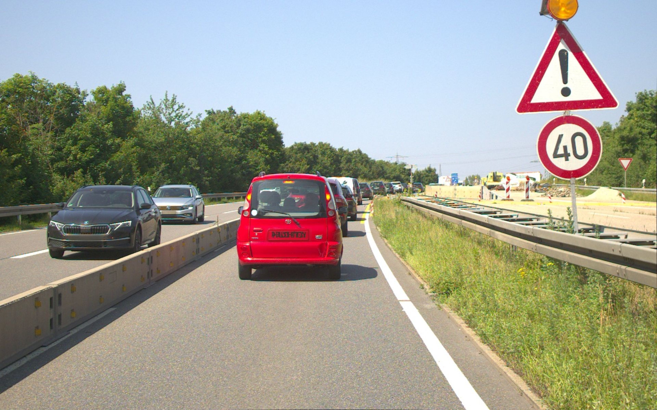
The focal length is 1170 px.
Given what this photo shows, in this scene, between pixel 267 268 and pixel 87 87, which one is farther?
pixel 87 87

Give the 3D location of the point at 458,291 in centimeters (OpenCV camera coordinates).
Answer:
(176, 120, 1557)

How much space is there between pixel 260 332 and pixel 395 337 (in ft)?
4.52

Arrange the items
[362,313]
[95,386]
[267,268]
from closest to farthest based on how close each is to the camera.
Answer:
1. [95,386]
2. [362,313]
3. [267,268]

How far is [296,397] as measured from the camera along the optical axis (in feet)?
27.7

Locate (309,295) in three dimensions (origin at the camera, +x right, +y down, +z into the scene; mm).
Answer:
(-230, 1273, 15834)

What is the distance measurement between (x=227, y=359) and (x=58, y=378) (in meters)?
1.55

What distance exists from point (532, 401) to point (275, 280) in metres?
10.3

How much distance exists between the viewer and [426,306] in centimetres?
1456

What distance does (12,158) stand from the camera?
44.7m

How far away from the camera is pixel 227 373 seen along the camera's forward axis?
9368mm

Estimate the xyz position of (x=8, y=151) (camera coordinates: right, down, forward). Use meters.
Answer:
(-12.17, -1.86, 44.91)

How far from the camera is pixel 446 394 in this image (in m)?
8.48

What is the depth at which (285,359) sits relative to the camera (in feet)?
33.4

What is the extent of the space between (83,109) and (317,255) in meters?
51.2

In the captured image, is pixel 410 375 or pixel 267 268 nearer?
pixel 410 375

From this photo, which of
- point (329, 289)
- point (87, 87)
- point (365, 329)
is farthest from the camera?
point (87, 87)

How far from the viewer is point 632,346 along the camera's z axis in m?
8.86

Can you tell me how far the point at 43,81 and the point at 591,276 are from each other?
5716 cm

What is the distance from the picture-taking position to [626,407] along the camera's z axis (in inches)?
273

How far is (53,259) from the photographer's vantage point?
75.4 ft

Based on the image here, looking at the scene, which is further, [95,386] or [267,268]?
[267,268]

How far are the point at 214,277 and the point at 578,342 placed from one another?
10.5m
